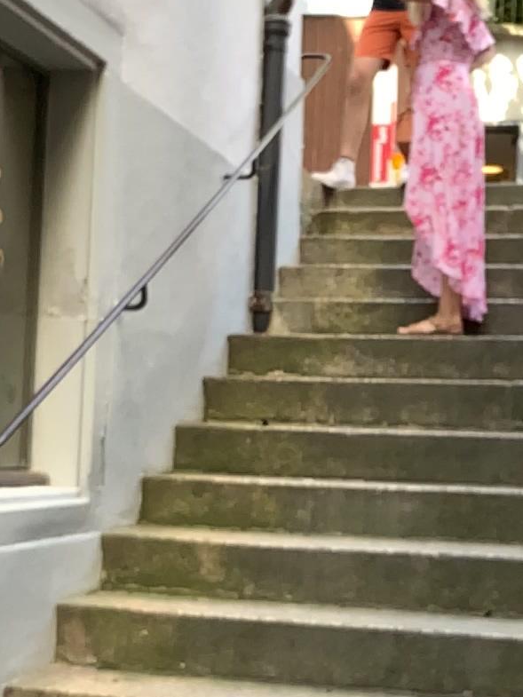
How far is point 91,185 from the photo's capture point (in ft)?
14.6

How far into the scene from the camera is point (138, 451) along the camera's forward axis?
472 centimetres

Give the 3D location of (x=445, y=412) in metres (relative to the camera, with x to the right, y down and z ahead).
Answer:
(0.63, 0.22, 4.87)

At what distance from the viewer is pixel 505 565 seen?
398cm

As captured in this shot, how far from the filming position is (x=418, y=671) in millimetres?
3667

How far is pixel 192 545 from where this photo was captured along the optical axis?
429 centimetres

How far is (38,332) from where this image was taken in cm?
435

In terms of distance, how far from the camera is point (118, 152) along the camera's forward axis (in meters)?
4.54

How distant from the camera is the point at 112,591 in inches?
161

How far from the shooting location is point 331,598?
3950mm
